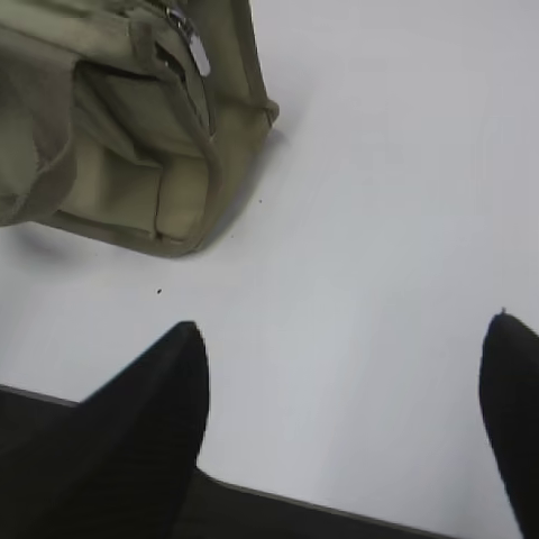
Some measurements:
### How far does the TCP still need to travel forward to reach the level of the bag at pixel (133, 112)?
About 21.5 cm, forward only.

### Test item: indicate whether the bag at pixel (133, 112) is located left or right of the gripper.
I'm going with left.

